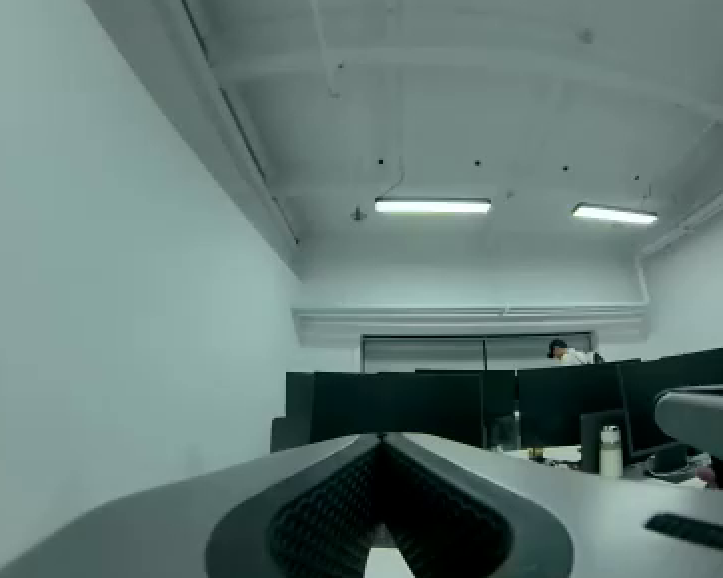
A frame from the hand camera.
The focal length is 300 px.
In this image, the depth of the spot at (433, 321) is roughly 4.10m.
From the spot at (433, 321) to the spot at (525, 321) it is 1.34m.
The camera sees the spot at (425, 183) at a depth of 3.55m.
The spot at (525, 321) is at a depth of 3.92m.
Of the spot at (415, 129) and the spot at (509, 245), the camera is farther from the spot at (509, 245).
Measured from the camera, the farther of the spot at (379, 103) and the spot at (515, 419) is the spot at (379, 103).
